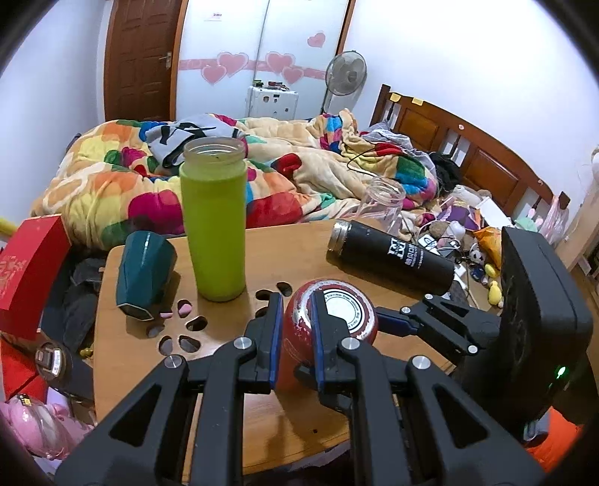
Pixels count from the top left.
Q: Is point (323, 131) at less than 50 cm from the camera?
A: No.
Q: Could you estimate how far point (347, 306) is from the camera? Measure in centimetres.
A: 13.8 cm.
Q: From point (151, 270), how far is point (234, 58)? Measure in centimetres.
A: 212.4 cm.
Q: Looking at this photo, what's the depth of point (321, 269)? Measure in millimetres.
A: 340 mm.
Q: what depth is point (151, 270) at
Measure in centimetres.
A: 21.2 cm.
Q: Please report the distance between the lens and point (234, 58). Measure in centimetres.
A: 148.5 cm.
